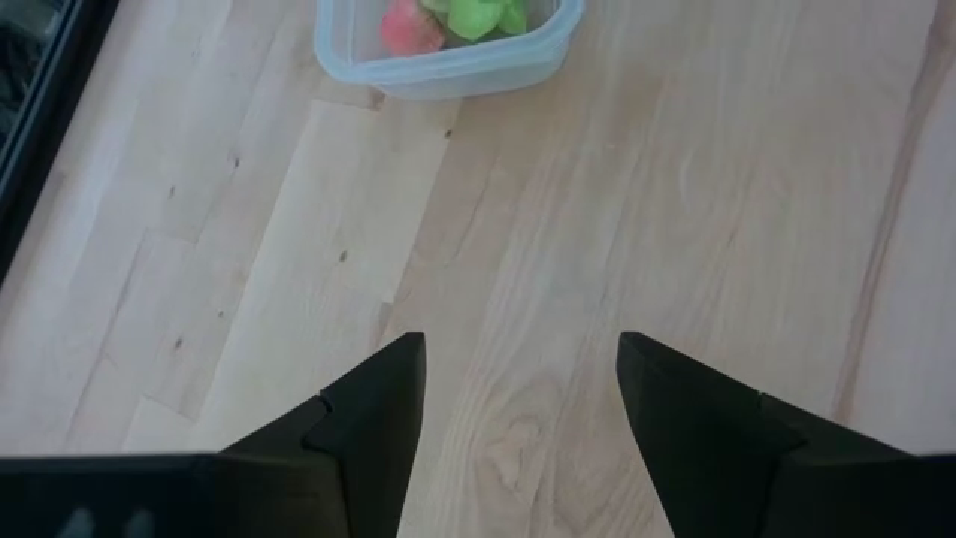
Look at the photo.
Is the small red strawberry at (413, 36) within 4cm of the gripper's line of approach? nope
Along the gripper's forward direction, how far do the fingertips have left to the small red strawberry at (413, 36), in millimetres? The small red strawberry at (413, 36): 164mm.
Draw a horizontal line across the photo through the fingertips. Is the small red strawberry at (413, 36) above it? Yep.
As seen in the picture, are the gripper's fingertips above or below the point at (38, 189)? In the picture, the gripper's fingertips are below the point at (38, 189).
